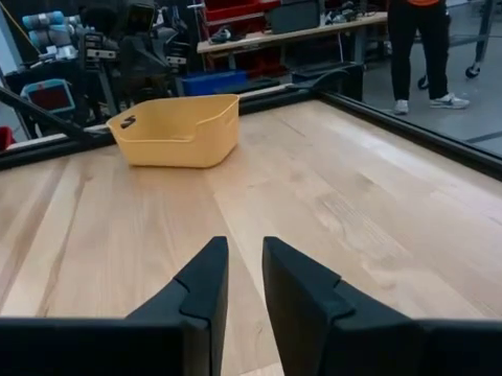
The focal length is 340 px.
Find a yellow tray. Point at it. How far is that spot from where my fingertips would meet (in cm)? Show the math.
Where the fingertips would meet: at (247, 249), depth ≈ 10.9 cm
Yellow tray: at (176, 132), depth ≈ 64.2 cm
Ahead = object depth - fingertip depth = 64.2 - 10.9 = 53.3 cm
Right of the fingertips ≈ -8.3 cm
Down from the fingertips ≈ -13.0 cm
Straight-line distance = √(ahead² + right² + down²) = √(53.3² + (-8.3)² + (-13.0)²) = 55.5 cm
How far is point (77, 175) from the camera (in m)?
0.578
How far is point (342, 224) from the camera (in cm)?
34.7
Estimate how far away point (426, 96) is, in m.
3.027
